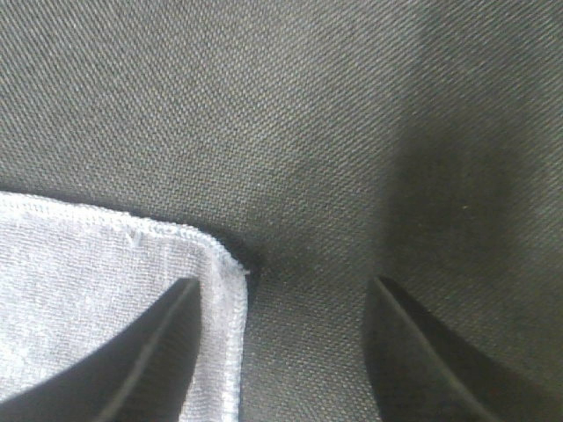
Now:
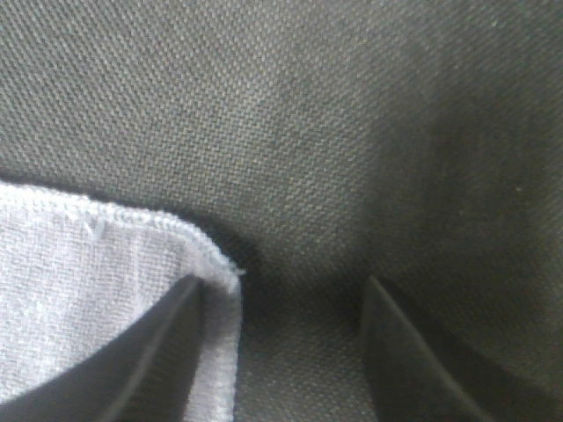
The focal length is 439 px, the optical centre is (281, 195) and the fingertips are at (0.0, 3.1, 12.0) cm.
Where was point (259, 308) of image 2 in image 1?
[261, 299]
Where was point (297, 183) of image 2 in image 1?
[292, 202]
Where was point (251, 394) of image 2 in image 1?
[254, 371]
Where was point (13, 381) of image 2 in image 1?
[65, 360]
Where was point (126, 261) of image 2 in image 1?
[157, 263]
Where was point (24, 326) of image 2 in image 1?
[75, 315]
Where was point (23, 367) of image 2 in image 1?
[73, 349]
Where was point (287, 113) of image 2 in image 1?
[283, 148]
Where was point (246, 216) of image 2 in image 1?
[251, 228]
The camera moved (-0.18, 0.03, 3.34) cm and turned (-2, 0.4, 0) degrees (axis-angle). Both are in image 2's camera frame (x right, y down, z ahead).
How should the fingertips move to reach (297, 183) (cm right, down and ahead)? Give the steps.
Match in image 1: (292, 202)
Lens distortion: small
Corrected for the turn = (292, 202) rotated by (2, -0.4, 0) degrees = (289, 187)
Parallax in x = 289 - 297 = -8 px, too small to triangulate
Estimated depth ≈ 12.2 cm
Right of the camera = (x - centre x) × depth / focal length = (297 - 281) × 12.2 / 439 = 0.4 cm
Down from the camera = (y - centre y) × depth / focal length = (183 - 195) × 12.2 / 439 = -0.3 cm
From the fingertips = (right, down, depth) - fingertips = (0.4, -0.3, 12.2) - (0.0, 3.1, 12.0) = (0.4, -3.4, 0.2) cm
Would closing now pinch that exact spot? no
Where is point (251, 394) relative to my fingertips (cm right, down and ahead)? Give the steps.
Match in image 1: (254, 371)
Lens distortion: small
Corrected for the turn = (254, 371) rotated by (2, -0.4, 0) degrees = (251, 354)
Parallax in y = 354 - 394 = -40 px
Pixels from centre = 354 - 195 = 159 px
Depth = (focal length × move down - pixels from centre × move ahead) / parallax = (439 × 0.03 - 159 × 3.34) / (-40) = (13.17 - 531.06) / (-40) = -517.89 / (-40) = 12.9 cm
Right of the camera = (x - centre x) × depth / focal length = (251 - 281) × 12.9 / 439 = -0.9 cm
Down from the camera = (y - centre y) × depth / focal length = (394 - 195) × 12.9 / 439 = 5.8 cm
From the fingertips = (right, down, depth) - fingertips = (-0.9, 5.8, 12.9) - (0.0, 3.1, 12.0) = (-0.9, 2.7, 0.9) cm
Would closing now pinch that exact spot? no
